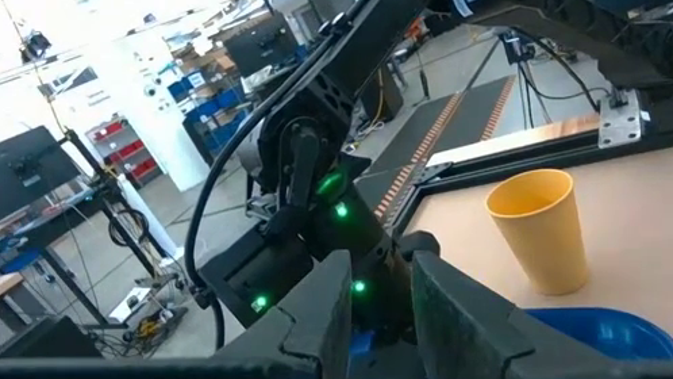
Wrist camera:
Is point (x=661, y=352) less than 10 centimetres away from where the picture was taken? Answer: no
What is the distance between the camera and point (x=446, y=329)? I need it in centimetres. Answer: 7.6
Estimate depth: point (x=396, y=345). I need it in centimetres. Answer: 32.8
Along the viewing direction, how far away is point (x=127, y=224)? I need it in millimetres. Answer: 3651
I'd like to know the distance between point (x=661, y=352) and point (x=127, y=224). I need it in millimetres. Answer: 3883
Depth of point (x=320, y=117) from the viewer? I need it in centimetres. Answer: 30.3
